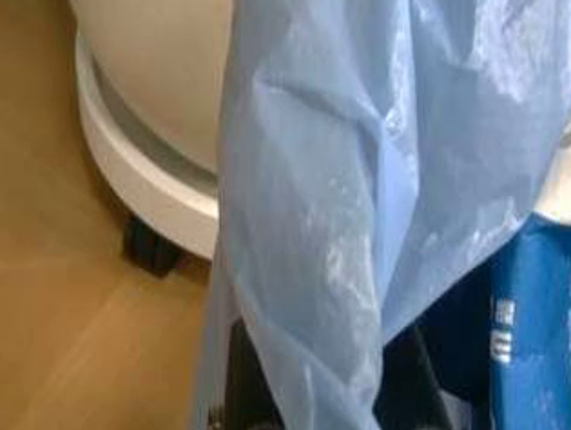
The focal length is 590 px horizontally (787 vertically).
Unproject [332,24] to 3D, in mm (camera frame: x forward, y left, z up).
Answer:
(98, -7, 23)

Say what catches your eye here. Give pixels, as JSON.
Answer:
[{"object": "bag", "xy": [316, 318]}]

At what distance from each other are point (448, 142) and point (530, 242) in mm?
71

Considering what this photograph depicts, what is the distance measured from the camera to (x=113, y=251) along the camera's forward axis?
0.605m

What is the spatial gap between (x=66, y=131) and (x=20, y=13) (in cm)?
18.2

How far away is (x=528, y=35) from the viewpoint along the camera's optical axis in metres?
0.115

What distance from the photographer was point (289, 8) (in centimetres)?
9.8

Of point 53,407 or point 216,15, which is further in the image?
point 53,407

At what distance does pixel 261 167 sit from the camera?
98mm

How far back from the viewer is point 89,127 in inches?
22.31

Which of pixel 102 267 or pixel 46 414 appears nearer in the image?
pixel 46 414

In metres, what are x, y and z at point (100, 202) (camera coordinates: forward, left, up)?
(0.636, 0.202, 0.009)

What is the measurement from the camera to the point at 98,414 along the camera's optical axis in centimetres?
51.2

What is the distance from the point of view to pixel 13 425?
0.495m

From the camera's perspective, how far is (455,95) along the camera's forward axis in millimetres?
111

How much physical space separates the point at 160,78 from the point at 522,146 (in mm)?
364

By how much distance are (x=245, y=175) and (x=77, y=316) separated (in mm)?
508

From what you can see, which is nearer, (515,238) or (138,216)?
(515,238)
